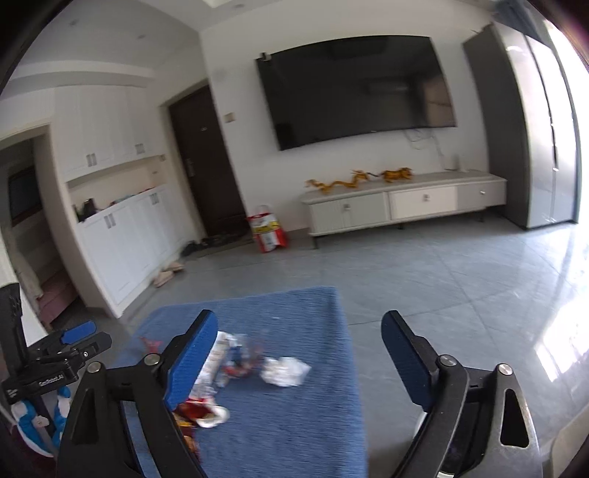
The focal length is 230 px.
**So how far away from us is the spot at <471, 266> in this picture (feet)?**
3.5

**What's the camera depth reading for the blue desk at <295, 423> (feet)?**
0.8

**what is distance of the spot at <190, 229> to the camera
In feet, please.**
8.9

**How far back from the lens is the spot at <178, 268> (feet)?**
7.0

